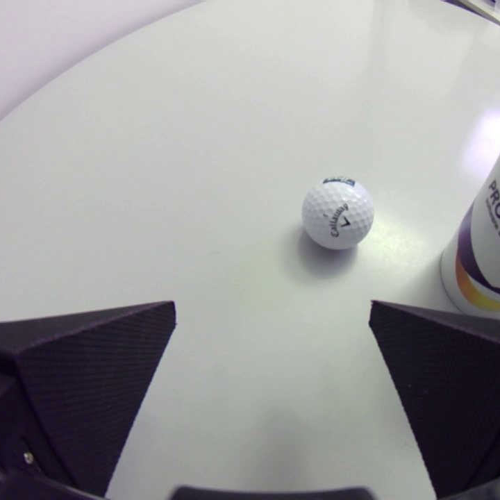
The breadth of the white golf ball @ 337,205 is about 4.0cm.
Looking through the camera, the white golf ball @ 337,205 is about 16.7cm away.
